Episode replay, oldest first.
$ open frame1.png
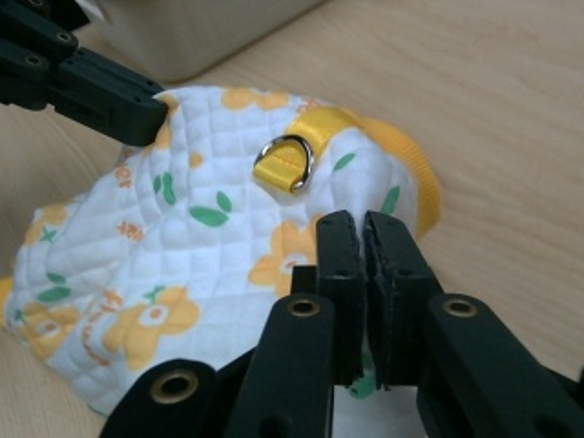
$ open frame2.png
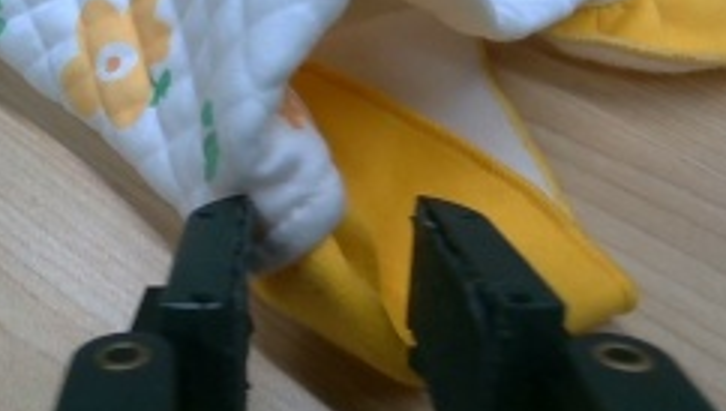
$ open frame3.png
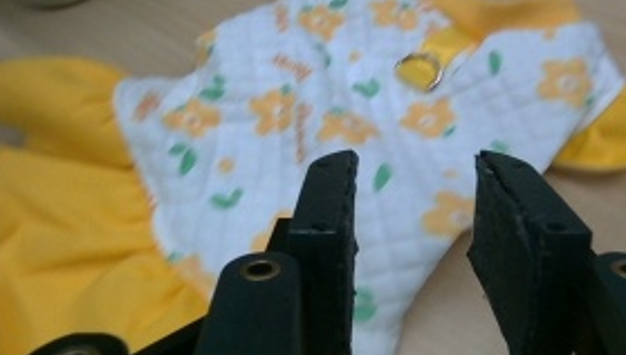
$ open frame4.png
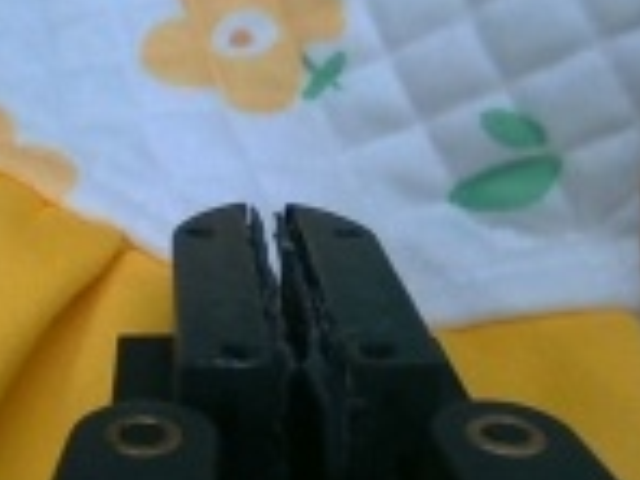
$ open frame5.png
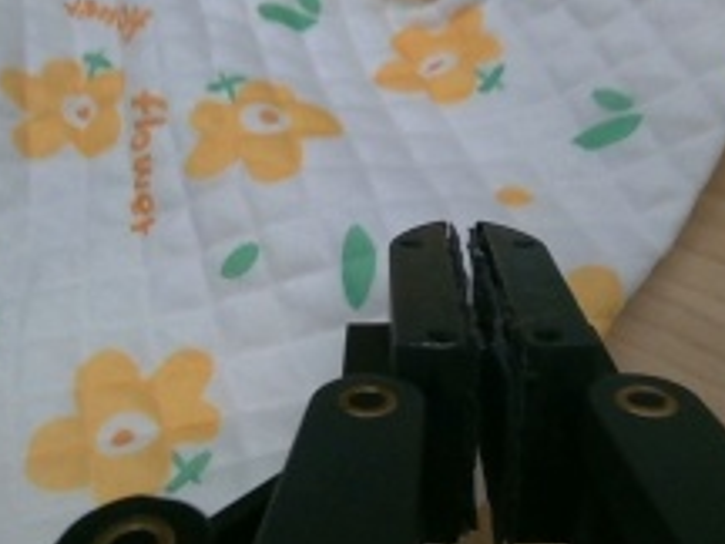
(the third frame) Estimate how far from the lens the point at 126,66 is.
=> approx. 31 centimeters
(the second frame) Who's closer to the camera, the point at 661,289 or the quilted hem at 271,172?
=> the quilted hem at 271,172
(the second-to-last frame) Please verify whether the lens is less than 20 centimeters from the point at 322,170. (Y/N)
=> Y
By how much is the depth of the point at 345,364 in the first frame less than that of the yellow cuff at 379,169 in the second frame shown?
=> 5 centimeters
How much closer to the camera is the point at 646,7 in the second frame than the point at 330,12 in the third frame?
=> 12 centimeters
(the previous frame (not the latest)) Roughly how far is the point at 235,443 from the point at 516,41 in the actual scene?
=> approx. 6 centimeters
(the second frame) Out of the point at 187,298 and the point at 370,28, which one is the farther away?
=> the point at 370,28
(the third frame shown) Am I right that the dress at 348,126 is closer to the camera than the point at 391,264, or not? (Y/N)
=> N
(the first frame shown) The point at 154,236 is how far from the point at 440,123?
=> approx. 19 centimeters
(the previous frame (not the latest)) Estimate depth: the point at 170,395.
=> approx. 8 centimeters
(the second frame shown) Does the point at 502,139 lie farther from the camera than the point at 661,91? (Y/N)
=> N
